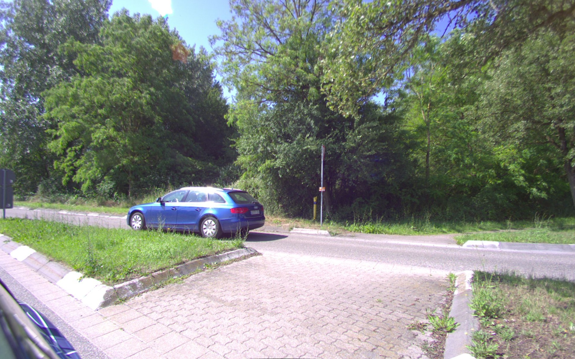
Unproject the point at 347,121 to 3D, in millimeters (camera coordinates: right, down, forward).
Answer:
(2590, -2221, 11999)

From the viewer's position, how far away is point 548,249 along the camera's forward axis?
734cm

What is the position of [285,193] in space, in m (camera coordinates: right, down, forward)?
(0.11, 0.75, 15.34)

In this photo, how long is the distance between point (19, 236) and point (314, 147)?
866 cm

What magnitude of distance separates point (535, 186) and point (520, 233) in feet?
19.1

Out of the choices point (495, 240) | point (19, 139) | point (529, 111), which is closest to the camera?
point (495, 240)

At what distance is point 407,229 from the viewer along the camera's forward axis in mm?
10183

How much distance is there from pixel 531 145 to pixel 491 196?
3.94 metres

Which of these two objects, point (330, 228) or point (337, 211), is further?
point (337, 211)

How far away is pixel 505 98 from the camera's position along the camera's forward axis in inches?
373

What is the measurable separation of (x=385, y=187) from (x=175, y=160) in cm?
1589

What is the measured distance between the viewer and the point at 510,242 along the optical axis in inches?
307

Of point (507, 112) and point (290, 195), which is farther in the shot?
point (290, 195)

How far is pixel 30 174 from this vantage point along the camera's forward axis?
27.2 m

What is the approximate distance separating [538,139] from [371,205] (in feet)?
21.1

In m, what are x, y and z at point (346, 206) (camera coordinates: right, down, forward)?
(3.44, 1.47, 16.08)

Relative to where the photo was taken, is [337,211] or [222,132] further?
[222,132]

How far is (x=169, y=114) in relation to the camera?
2391 cm

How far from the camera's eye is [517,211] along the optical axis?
14.0 m

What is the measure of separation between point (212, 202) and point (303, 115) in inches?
264

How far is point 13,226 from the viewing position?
347 inches

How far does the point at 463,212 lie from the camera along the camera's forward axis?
43.0 feet

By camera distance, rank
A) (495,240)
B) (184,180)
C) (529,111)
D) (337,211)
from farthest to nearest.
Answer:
(184,180)
(337,211)
(529,111)
(495,240)
